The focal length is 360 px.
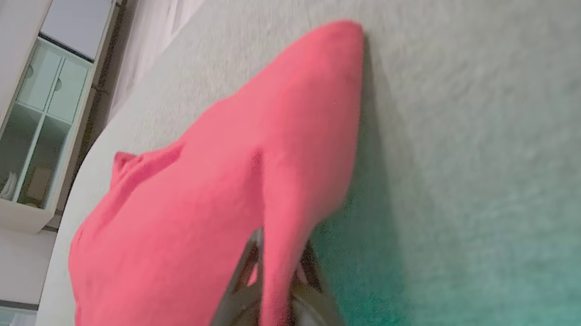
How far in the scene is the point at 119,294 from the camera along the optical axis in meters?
0.132

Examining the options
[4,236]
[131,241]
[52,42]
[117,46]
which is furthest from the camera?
[117,46]

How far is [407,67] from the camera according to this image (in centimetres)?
12.0

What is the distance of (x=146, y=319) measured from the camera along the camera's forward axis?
0.381 ft

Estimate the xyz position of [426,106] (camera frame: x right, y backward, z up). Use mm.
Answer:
(40, -110, 16)

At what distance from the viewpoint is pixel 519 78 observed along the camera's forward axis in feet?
0.310

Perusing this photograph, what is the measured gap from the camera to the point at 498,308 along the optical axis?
0.265 feet

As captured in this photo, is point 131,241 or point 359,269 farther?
point 131,241

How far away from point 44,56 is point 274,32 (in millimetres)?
2383

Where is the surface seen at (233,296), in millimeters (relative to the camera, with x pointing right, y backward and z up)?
(-12, -75, -29)

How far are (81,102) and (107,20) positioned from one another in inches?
26.86

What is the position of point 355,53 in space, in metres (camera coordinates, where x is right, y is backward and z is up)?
(0.022, -0.133, 0.038)

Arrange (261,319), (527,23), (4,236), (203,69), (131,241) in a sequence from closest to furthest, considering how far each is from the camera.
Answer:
(261,319), (527,23), (131,241), (203,69), (4,236)

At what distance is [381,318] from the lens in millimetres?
97

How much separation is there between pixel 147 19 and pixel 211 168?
2.506m

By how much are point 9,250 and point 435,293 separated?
7.673ft

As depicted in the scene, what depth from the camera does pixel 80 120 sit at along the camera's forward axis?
2.042m

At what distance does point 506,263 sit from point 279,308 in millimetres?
54

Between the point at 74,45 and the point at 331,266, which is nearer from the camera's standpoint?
the point at 331,266

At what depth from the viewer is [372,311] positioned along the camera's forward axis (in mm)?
100

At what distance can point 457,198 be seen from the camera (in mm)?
95

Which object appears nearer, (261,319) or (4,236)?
(261,319)

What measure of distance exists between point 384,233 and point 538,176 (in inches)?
1.59
